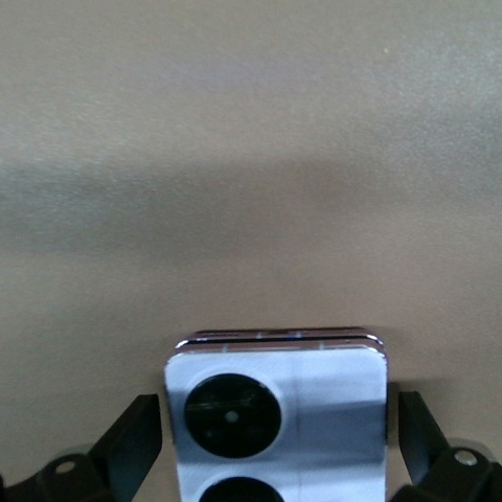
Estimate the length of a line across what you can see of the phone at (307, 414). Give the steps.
Real size ≈ 7.1 cm
Edges: (170, 414), (385, 414)
Size in the image = 385 - 170 = 215 px
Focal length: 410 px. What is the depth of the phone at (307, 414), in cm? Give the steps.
Depth = focal length × real size / size in the image = 410 × 7.1 / 215 = 13.5 cm
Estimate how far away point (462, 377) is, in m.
0.15
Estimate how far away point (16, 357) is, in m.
0.15
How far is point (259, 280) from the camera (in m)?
0.14
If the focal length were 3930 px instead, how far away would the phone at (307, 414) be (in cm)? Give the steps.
Depth = focal length × real size / size in the image = 3930 × 7.1 / 215 = 129.8 cm
